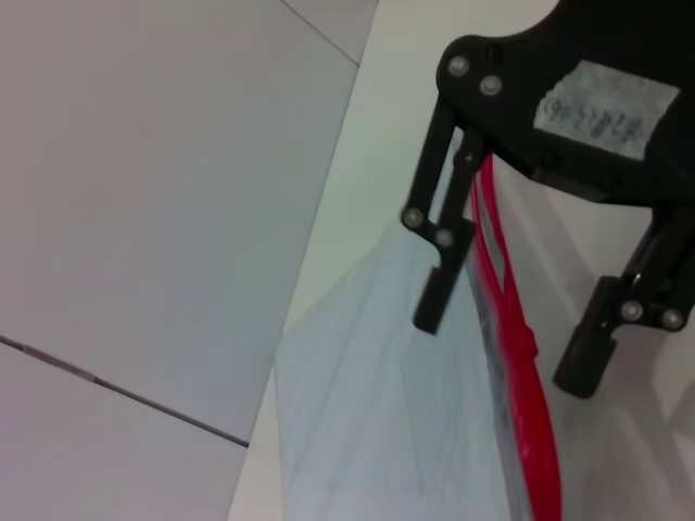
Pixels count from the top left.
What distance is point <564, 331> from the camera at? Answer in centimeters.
26.6 cm
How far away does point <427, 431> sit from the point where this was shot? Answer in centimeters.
29.7 cm
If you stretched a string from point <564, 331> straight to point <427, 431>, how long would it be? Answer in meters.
0.076 m
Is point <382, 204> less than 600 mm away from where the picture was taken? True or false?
true
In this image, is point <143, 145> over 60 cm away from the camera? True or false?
false
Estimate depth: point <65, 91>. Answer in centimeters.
41.7 cm
